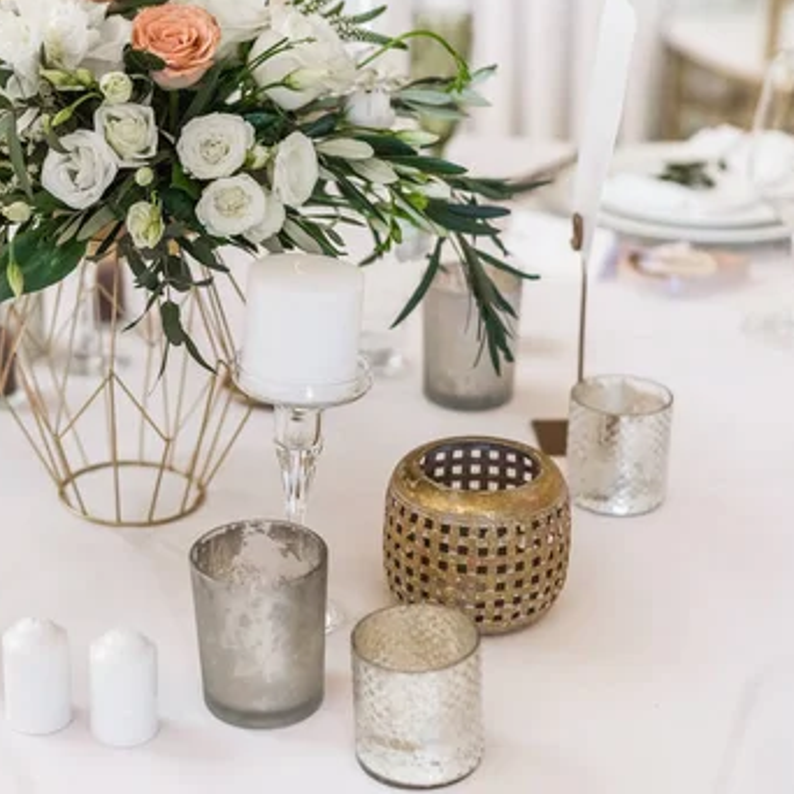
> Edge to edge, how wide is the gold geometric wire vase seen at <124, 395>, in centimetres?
I'd estimate 15.3 centimetres.
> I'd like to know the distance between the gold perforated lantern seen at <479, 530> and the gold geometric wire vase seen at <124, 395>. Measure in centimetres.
It comes to 41.9 centimetres.
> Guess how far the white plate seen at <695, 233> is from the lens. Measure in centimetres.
The depth is 213.8 centimetres.
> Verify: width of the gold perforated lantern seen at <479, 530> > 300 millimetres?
no
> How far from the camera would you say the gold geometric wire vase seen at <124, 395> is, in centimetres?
It's about 187.8 centimetres away.
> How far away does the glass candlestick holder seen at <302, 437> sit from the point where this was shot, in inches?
About 60.9 inches from the camera.
